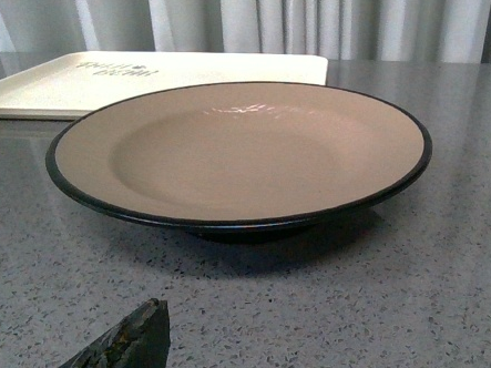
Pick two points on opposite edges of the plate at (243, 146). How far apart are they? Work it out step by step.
Actual size ≈ 19.9 cm
Opposite edges: (45, 162), (428, 162)
Size in pixels = 428 − 45 = 383 px
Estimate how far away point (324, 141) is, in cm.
31.8
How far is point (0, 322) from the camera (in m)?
0.196
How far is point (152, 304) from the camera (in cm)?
9.3
